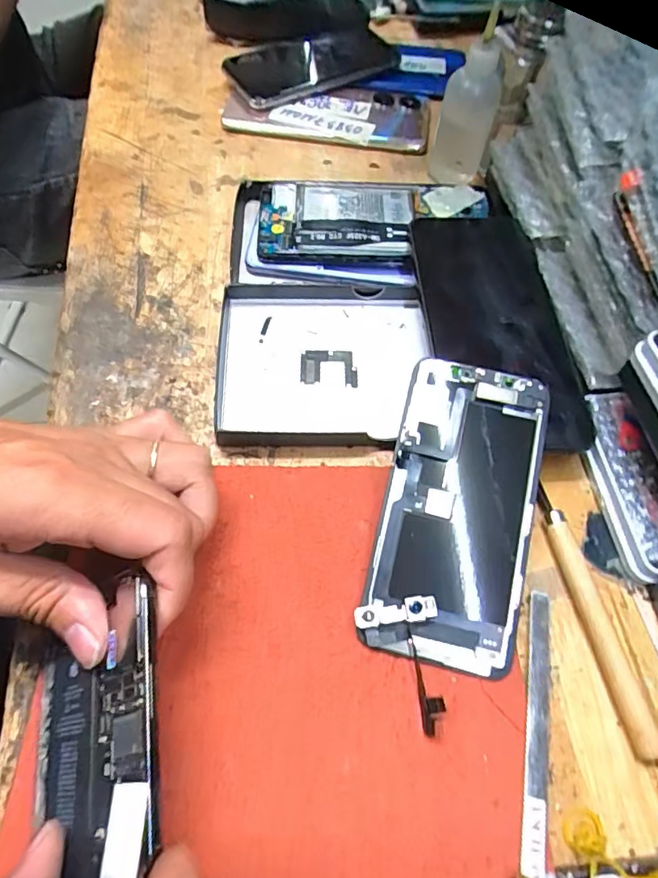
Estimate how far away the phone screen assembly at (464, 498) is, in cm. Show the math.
Edges: (495, 370), (424, 662)
Physical span: about 13.9 cm
Span in pixels = sqrt((495 - 424)^2 + (662 - 370)^2) = 301 px
Focal length: about 530 px
Distance = focal length * physical span / span in pixels = 530 * 13.9 / 301 = 24.5 cm
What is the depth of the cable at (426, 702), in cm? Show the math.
Edges: (409, 625), (429, 739)
Physical span: about 4.8 cm
Span in pixels = sqrt((429 - 409)^2 + (739 - 625)^2) = 116 px
Distance = focal length * physical span / span in pixels = 530 * 4.8 / 116 = 21.9 cm
